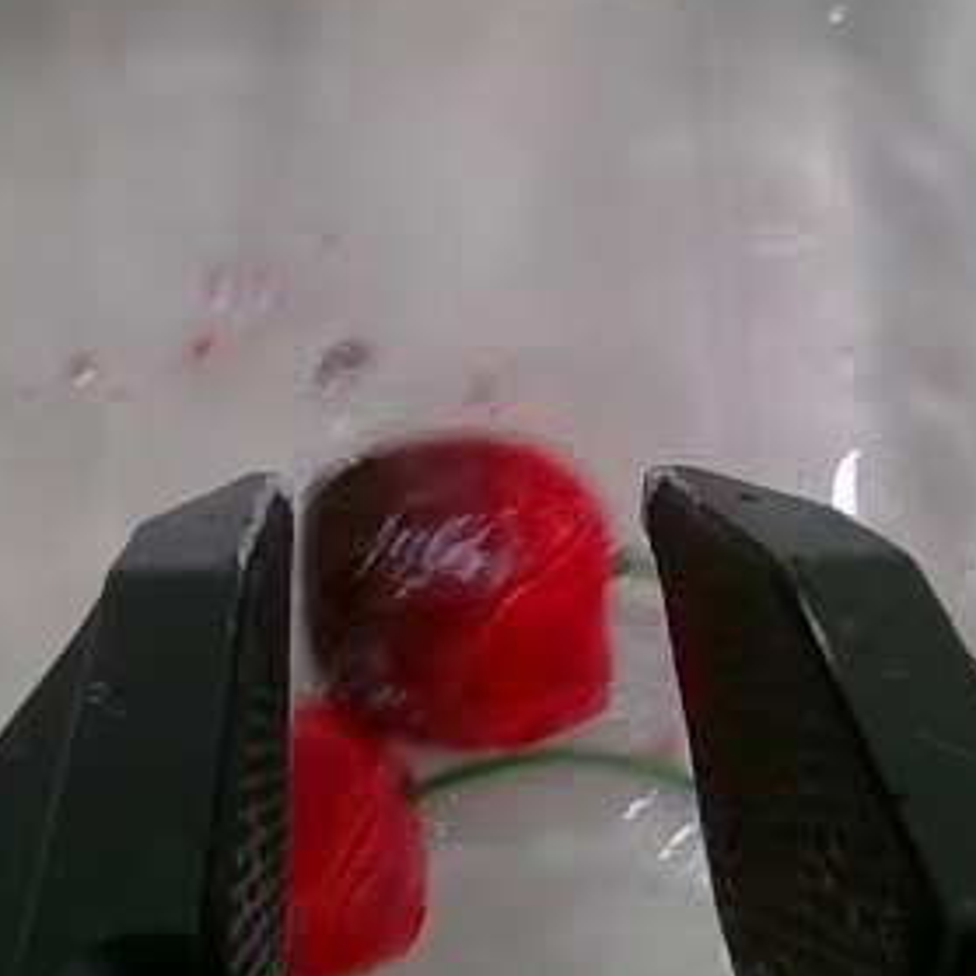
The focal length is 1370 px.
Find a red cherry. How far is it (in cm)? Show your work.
Pixel: (456, 550)
Edges: (456, 435), (456, 746)
Apparent size = 746 - 435 = 311 px
Real size ~ 2.6 cm
Depth = focal length * real size / apparent size = 1370 * 2.6 / 311 = 11.5 cm
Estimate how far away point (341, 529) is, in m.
0.119
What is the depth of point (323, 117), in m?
0.132
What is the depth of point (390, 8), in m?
0.131
